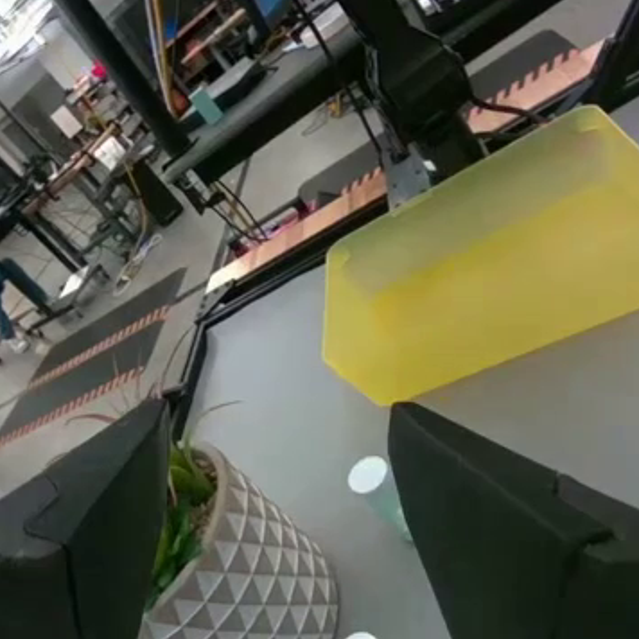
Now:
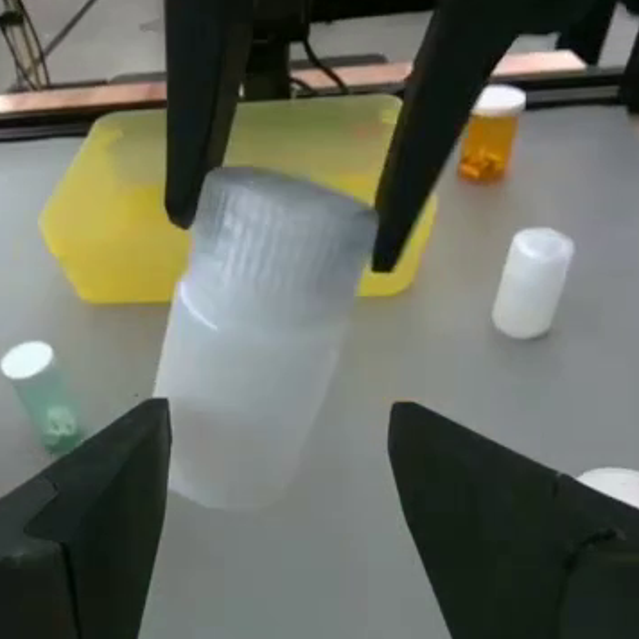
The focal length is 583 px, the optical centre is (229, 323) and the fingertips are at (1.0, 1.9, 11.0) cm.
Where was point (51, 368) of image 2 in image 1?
[388, 476]
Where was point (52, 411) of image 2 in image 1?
[399, 511]
